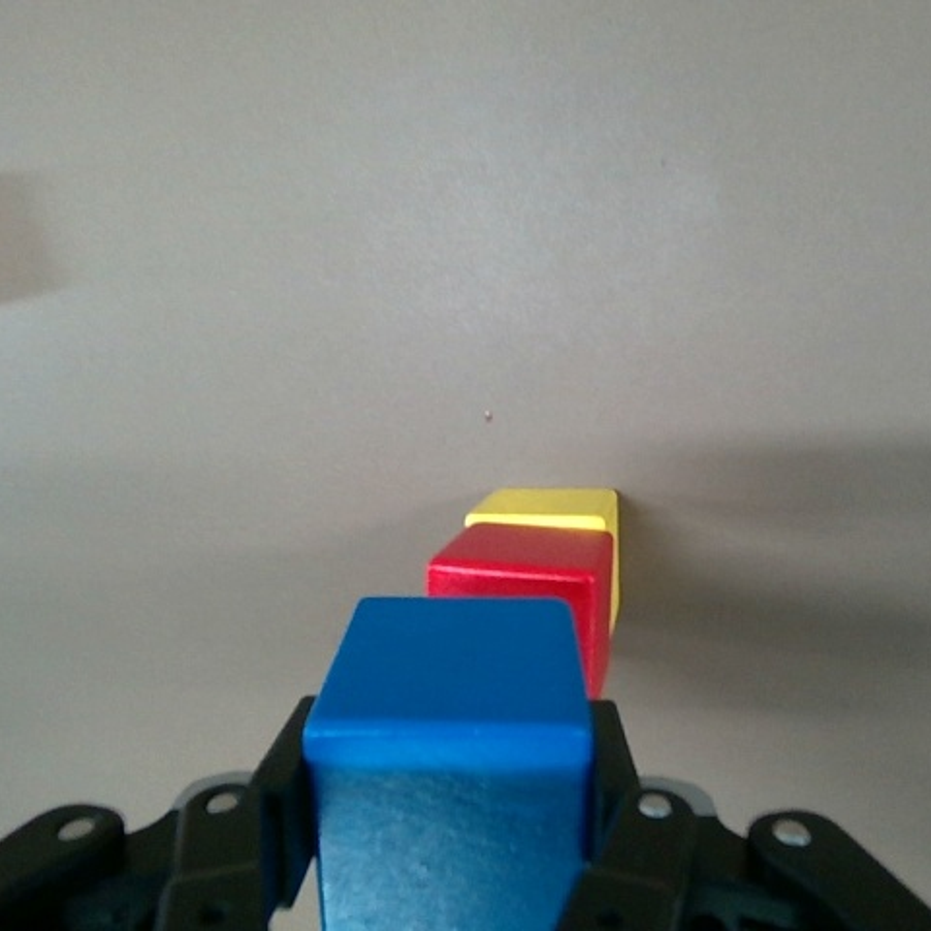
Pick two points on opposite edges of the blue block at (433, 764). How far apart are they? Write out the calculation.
True size ~ 4.8 cm
Endpoints: (309, 764), (590, 764)
Apparent size = 590 - 309 = 281 px
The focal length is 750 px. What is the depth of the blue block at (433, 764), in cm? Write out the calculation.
Distance from the camera = focal length * true size / apparent size = 750 * 4.8 / 281 = 12.8 cm
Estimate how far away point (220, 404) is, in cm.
32.6
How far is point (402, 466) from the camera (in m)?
0.314
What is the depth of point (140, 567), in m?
0.350
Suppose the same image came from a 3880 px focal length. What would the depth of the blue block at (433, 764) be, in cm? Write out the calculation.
Distance from the camera = focal length * true size / apparent size = 3880 * 4.8 / 281 = 66.3 cm
